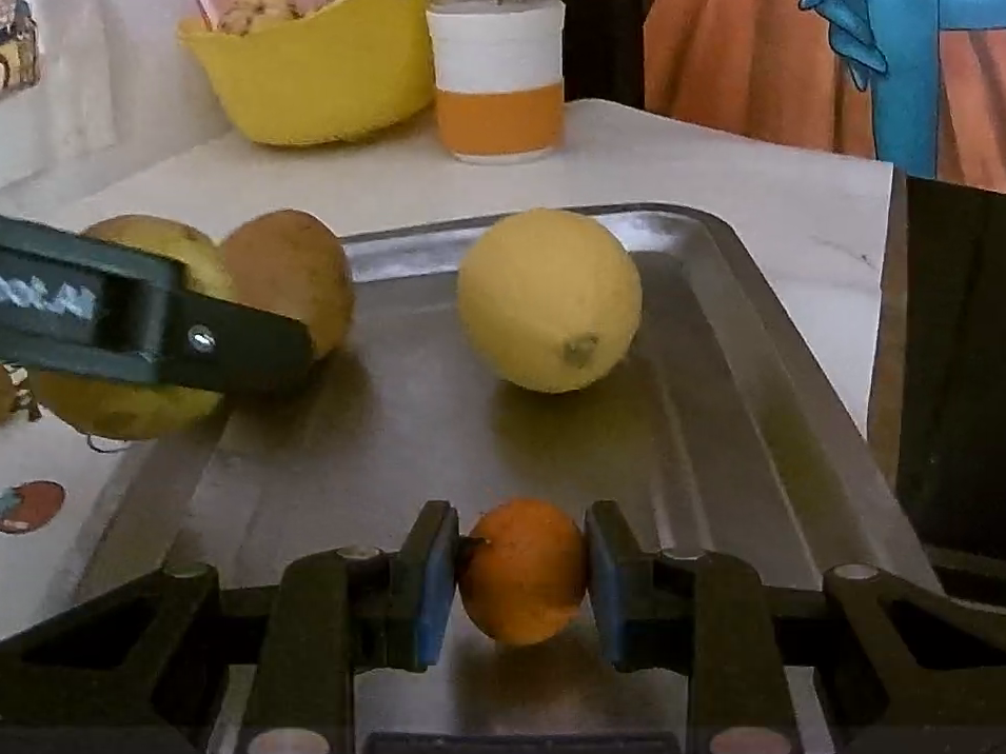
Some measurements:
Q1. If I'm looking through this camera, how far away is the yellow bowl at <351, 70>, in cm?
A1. ~46.7 cm

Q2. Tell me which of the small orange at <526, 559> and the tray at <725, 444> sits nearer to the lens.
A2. the small orange

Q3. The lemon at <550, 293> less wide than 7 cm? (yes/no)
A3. yes

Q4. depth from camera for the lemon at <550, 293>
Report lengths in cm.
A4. ~22.1 cm

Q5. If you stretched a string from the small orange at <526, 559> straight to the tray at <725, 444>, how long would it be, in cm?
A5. ~10.6 cm

